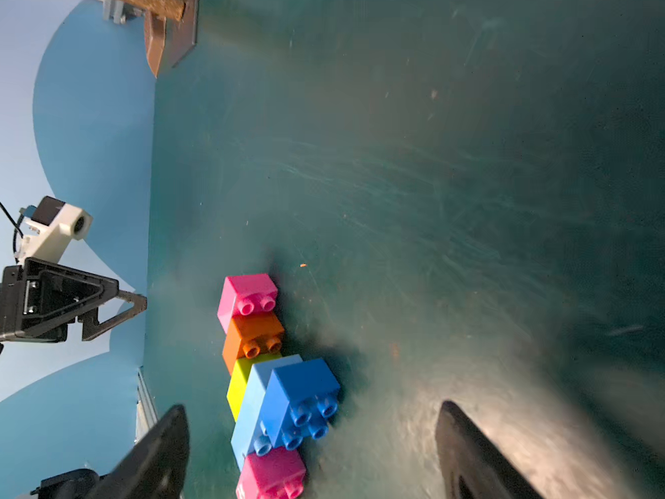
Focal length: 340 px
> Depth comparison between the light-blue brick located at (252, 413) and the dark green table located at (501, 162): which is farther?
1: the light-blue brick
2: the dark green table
1
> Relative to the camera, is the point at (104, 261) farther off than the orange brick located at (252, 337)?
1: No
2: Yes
2
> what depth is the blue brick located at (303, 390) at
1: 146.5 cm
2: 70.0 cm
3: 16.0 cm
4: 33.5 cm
3
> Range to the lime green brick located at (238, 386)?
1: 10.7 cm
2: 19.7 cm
2
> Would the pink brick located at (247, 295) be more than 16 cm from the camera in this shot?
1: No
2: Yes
2
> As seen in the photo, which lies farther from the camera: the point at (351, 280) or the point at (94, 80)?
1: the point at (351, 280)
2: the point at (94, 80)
2
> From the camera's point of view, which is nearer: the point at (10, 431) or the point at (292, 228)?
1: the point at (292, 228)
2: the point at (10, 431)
1
